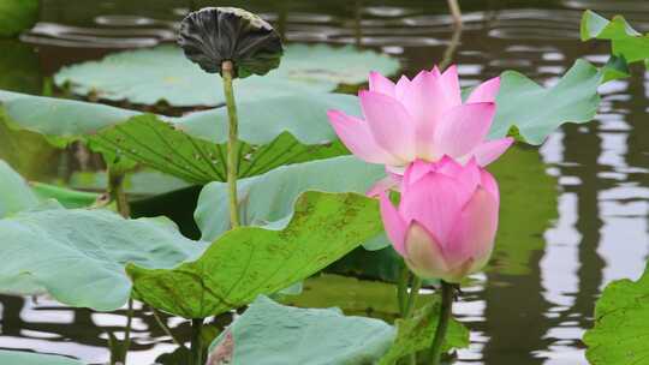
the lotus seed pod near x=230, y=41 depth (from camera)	2.63 m.
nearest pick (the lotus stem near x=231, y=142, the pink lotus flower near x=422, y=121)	The pink lotus flower.
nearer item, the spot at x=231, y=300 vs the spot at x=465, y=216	The spot at x=465, y=216.
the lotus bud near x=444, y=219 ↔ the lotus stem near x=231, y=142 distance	0.61 m.
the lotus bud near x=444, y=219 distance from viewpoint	2.18 m.
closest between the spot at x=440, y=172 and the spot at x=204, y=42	The spot at x=440, y=172.
